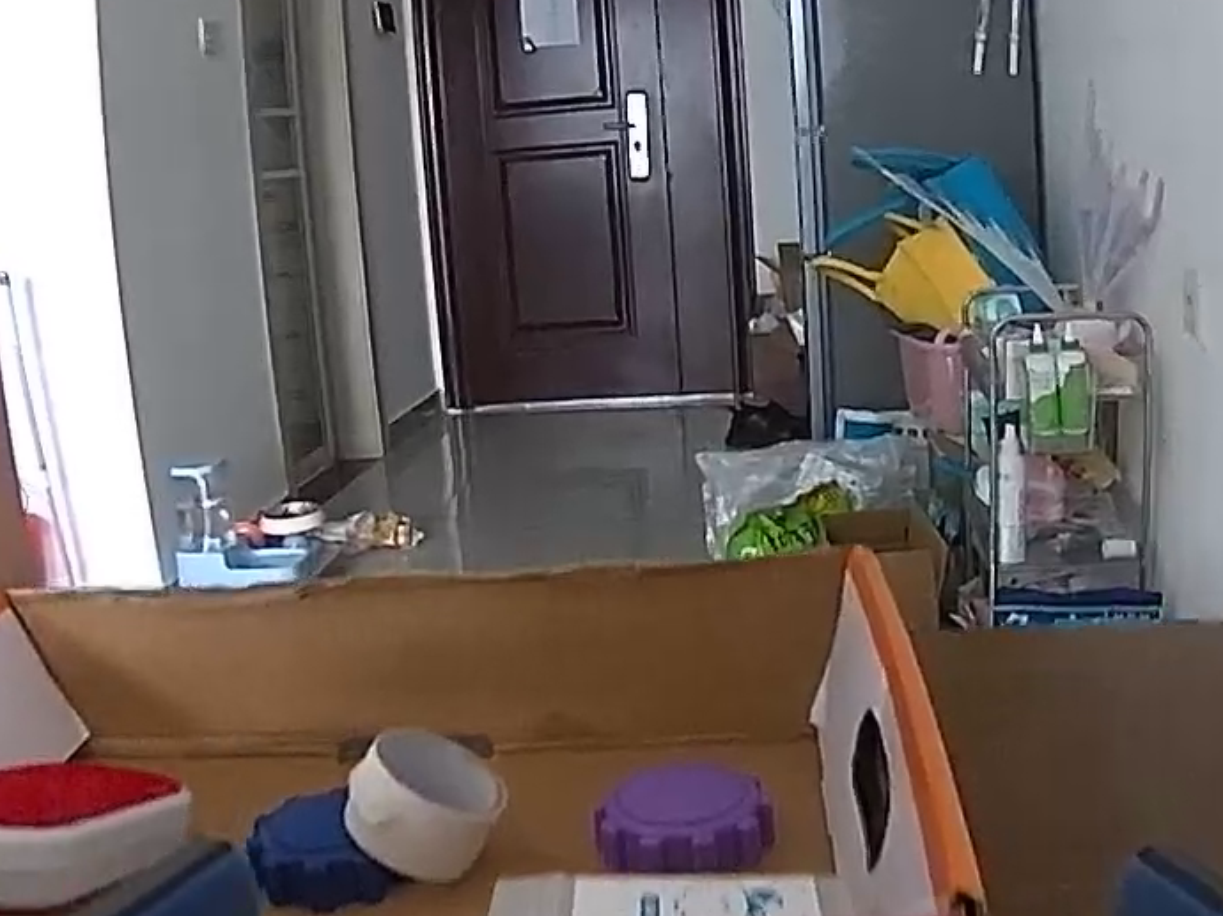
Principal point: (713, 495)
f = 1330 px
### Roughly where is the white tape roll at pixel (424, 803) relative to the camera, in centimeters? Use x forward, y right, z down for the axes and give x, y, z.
(37.0, -7.7, 7.4)

